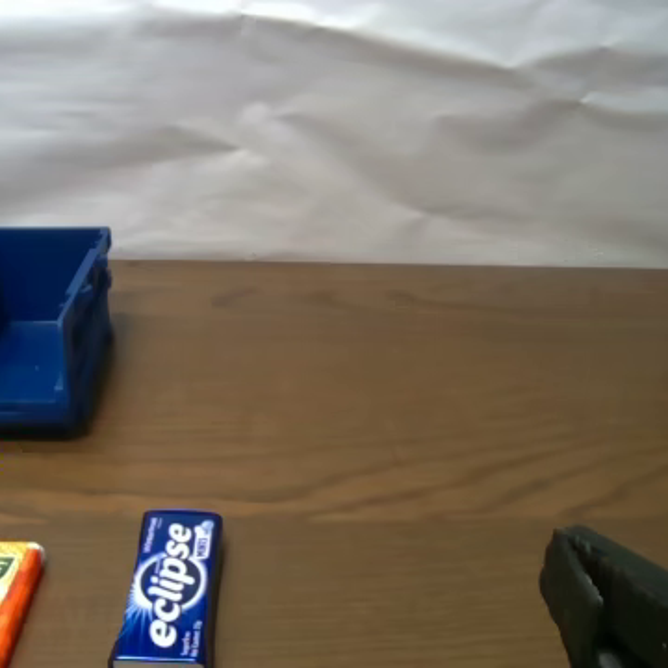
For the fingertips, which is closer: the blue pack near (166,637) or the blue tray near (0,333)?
blue pack
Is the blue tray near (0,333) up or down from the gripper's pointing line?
down
